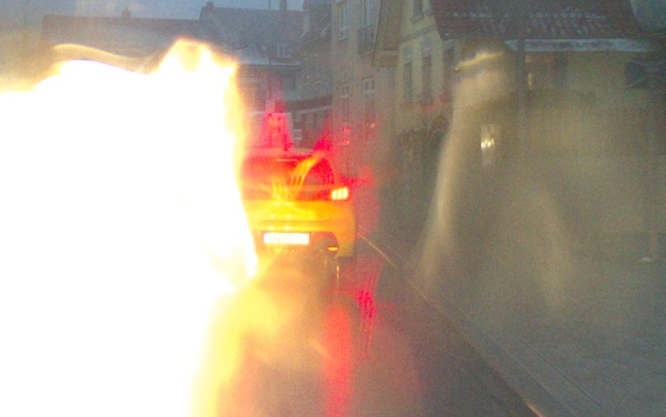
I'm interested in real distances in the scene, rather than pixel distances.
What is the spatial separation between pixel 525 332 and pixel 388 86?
114 feet

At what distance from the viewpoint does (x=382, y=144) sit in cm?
4477

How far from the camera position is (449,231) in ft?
63.4

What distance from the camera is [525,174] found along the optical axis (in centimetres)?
1822

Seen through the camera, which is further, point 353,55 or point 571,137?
point 353,55

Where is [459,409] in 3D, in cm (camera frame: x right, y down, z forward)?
(74, 111, 701)

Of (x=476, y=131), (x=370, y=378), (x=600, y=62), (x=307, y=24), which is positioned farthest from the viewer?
(x=307, y=24)

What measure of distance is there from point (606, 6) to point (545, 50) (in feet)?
10.3

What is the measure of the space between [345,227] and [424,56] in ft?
70.2

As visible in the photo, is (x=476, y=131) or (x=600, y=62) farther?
(x=600, y=62)

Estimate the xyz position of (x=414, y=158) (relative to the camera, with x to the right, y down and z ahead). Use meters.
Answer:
(1.94, -1.14, 27.94)

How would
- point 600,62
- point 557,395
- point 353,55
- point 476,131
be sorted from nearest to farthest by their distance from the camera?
1. point 557,395
2. point 476,131
3. point 600,62
4. point 353,55

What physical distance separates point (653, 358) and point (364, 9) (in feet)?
129

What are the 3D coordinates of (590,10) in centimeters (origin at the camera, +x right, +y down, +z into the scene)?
(667, -487, 3055)

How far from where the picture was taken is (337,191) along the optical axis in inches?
520

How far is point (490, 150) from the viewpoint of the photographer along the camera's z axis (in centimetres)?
1916

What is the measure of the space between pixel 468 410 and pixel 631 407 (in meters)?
0.92

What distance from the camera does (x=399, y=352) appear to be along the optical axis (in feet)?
29.3

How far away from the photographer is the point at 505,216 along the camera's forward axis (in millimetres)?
20442

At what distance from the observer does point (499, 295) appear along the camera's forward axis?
11.6 metres

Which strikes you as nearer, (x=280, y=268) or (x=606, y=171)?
(x=280, y=268)

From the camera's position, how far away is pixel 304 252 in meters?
13.1

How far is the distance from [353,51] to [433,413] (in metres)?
41.8
